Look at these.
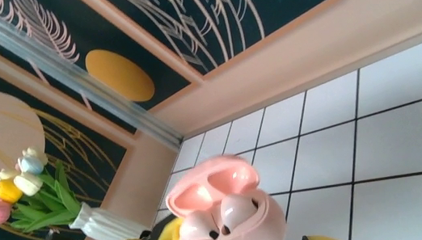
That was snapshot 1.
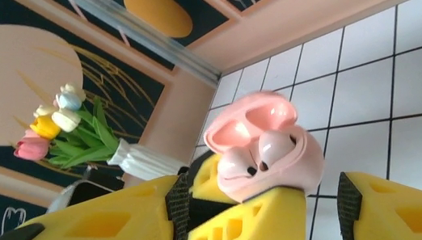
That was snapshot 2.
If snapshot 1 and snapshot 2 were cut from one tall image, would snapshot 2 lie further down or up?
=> down
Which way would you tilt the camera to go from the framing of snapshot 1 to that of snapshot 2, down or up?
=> down
